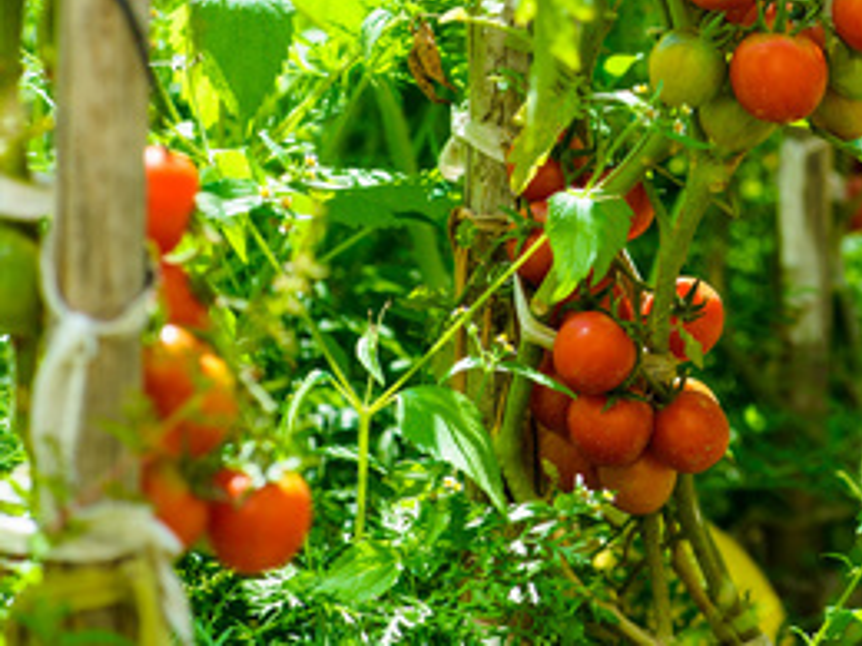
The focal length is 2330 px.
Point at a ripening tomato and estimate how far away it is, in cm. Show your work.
Pixel: (190, 392)
Endpoints: (167, 326), (207, 452)
Size in the image = √((207 - 167)² + (452 - 326)²) = 132 px
True size ≈ 5.7 cm
Distance = focal length · true size / size in the image = 2330 · 5.7 / 132 = 100.6 cm
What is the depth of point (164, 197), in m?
1.029
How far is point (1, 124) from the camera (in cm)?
99.0
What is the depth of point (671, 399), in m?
1.306
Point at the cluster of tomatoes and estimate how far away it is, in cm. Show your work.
Pixel: (203, 412)
Endpoints: (147, 150), (243, 571)
Size in the image = √((243 - 147)² + (571 - 150)²) = 432 px
True size ≈ 18.9 cm
Distance = focal length · true size / size in the image = 2330 · 18.9 / 432 = 101.9 cm
